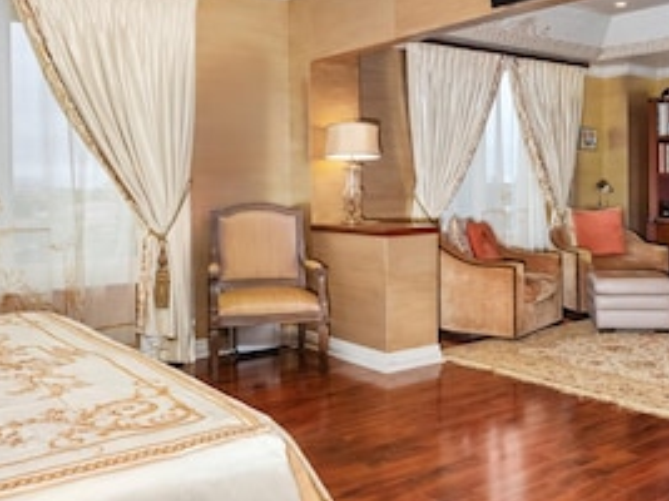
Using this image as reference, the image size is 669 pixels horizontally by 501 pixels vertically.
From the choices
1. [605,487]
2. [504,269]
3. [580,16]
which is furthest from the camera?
[580,16]

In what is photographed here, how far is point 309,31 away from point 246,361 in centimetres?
246

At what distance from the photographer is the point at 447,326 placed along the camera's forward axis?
5.90m

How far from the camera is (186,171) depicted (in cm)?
490

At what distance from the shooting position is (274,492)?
1537 mm

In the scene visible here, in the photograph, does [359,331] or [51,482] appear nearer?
[51,482]

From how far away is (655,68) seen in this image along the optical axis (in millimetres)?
7819

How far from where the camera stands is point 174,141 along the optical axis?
4.85 meters

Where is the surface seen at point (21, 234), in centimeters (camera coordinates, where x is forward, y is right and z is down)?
(444, -185, -12)

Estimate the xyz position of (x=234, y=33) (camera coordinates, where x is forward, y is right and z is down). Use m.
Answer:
(5.19, -0.72, -1.61)

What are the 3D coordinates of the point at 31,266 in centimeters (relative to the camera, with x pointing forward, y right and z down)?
(449, -181, 8)

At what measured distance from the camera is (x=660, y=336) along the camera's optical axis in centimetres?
547

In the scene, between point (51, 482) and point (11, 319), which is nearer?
point (51, 482)

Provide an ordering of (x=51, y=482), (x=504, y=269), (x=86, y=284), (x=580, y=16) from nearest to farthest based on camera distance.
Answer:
1. (x=51, y=482)
2. (x=86, y=284)
3. (x=504, y=269)
4. (x=580, y=16)

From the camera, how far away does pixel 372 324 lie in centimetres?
500

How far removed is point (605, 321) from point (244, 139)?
3218 mm

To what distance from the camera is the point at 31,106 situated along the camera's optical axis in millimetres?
4446

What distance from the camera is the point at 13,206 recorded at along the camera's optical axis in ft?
14.5

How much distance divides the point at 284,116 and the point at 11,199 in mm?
1998

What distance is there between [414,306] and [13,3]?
3172mm

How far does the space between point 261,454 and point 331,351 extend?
12.6 feet

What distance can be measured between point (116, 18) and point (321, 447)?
2980 millimetres
